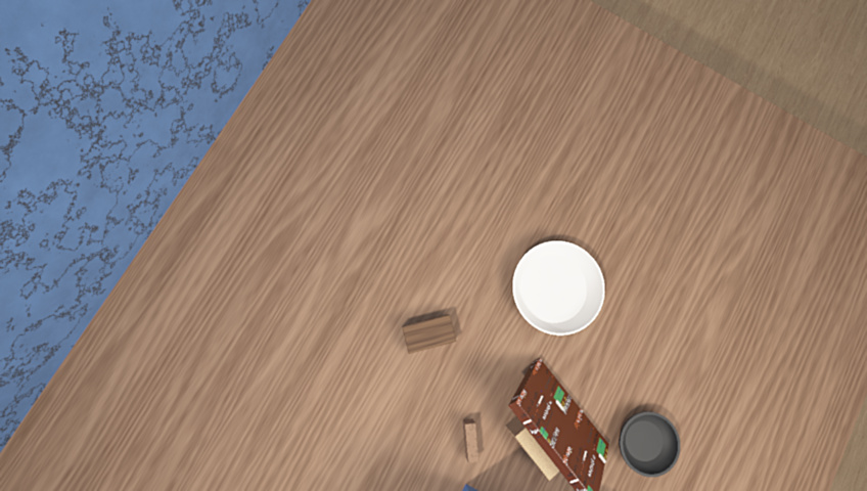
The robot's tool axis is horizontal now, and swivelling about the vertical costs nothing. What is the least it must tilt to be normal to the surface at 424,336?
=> 90 degrees
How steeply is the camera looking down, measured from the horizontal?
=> 81 degrees
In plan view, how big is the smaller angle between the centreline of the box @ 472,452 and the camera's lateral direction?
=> 85 degrees
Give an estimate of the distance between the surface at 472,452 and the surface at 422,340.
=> 0.183 metres
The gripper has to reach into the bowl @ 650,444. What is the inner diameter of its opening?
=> 0.089 metres
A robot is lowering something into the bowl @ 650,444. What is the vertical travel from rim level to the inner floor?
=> 0.019 metres
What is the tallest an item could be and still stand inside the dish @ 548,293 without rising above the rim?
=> 0.028 metres
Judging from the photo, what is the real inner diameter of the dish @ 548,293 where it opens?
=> 0.145 metres
